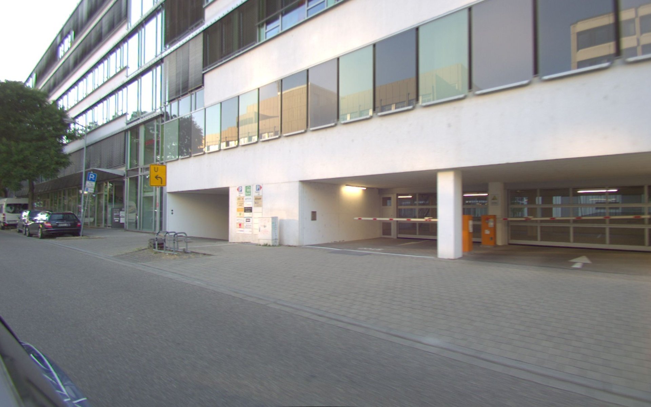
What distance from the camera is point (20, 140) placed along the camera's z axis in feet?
79.5

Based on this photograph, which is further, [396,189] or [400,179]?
[396,189]

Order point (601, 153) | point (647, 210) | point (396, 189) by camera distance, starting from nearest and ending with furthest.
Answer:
point (601, 153)
point (647, 210)
point (396, 189)

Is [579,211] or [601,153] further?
[579,211]

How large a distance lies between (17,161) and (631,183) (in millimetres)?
31456

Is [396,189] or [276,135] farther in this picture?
[396,189]

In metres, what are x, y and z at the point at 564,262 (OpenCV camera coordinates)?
(5.71, 1.37, 7.91)

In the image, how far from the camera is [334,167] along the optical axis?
11.2 meters

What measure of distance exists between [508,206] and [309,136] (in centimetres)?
788

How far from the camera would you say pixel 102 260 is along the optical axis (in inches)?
387

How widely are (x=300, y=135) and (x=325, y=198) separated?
8.62 feet

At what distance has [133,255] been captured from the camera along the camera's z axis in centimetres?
1068

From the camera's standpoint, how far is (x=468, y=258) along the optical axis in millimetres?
8688

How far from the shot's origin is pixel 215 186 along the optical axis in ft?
51.9

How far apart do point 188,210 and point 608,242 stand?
19.6 metres

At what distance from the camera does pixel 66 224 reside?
1824 centimetres

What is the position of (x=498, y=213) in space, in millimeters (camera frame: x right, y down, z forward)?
(6607, 409, 12515)

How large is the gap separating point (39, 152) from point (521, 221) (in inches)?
1148

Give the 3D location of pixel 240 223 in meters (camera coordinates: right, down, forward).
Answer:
(-3.43, 0.89, 14.49)

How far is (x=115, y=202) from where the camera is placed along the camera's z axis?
2605 cm

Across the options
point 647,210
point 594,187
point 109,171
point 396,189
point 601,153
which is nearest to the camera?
point 601,153

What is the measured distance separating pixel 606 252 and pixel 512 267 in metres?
4.76

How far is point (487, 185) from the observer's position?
43.2ft
